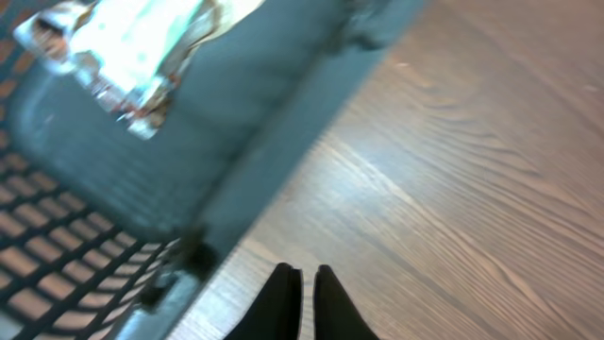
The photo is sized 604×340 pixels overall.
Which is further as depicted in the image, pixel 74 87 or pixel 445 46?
pixel 445 46

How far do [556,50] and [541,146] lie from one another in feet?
0.392

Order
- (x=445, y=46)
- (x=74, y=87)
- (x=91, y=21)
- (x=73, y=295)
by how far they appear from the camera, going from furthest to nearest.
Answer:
(x=445, y=46)
(x=74, y=87)
(x=91, y=21)
(x=73, y=295)

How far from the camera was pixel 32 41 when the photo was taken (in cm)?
29.5

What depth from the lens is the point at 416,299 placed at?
39.4 centimetres

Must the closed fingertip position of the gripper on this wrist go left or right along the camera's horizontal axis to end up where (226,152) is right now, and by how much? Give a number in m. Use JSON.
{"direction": "left", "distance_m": 0.085}

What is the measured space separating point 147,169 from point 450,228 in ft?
1.224

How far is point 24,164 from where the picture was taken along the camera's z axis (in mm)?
317

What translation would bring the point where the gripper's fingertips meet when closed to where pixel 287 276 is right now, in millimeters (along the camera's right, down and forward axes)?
(-3, -6, -13)

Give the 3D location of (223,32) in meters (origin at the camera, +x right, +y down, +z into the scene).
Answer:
(-0.085, -0.147, 0.324)

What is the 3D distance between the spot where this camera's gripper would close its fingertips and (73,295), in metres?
0.230

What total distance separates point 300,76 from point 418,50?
15.3cm

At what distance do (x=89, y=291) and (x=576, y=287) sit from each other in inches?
21.94

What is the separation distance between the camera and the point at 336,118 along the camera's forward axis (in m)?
0.372

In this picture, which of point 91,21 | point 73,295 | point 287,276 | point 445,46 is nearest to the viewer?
point 287,276

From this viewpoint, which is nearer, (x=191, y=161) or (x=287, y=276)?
(x=287, y=276)

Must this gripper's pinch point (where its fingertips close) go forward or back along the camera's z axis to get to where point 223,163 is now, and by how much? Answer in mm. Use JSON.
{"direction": "forward", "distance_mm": 253}

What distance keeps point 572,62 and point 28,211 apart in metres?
0.617

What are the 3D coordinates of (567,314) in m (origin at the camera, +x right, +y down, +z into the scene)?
(0.351, 0.190, 0.403)

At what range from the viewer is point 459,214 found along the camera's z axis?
387mm

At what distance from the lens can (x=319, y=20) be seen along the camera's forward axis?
0.330m

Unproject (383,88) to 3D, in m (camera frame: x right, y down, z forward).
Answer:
(0.097, -0.100, 0.371)

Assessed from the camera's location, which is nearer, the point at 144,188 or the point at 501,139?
the point at 144,188

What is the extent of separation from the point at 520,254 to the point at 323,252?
0.257 m

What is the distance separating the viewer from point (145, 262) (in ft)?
1.051

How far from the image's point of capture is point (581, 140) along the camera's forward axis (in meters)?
0.385

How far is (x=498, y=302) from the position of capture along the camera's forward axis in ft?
1.307
